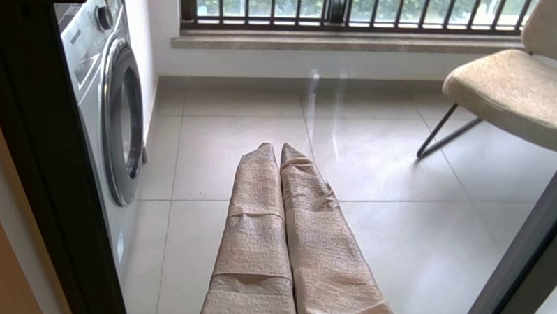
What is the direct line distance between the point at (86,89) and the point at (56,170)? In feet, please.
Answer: Straight line: 1.1 feet.
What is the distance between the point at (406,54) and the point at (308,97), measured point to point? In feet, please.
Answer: Looks like 1.7 feet.
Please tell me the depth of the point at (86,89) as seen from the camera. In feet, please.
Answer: Roughly 3.3 feet.
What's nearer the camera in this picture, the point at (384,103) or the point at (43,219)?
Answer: The point at (43,219) sits closer.
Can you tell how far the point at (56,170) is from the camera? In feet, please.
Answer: I'd estimate 2.4 feet.
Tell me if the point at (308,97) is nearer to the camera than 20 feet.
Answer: Yes.
